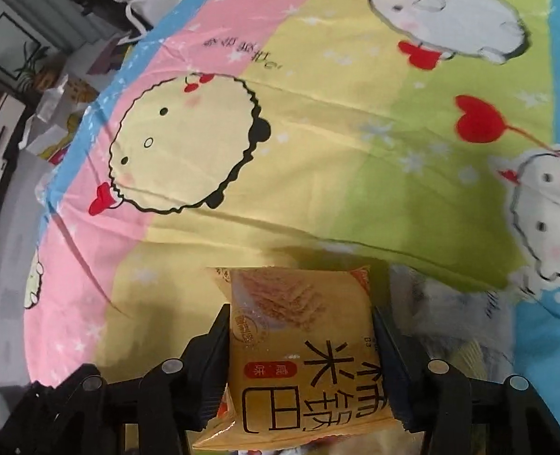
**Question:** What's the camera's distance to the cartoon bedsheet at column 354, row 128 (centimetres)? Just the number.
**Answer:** 17.4

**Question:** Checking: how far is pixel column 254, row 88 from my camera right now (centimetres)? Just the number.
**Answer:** 20.3

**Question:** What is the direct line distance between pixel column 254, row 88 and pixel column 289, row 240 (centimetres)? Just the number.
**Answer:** 12.2

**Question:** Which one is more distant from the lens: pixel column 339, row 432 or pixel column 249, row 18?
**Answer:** pixel column 249, row 18

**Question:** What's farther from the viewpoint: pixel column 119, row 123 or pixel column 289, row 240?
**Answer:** pixel column 119, row 123

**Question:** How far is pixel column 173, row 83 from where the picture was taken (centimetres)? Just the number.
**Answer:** 22.7

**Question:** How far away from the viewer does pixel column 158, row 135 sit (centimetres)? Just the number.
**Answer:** 21.5

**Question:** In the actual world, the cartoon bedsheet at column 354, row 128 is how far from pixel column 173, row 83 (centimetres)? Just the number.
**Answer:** 16.9

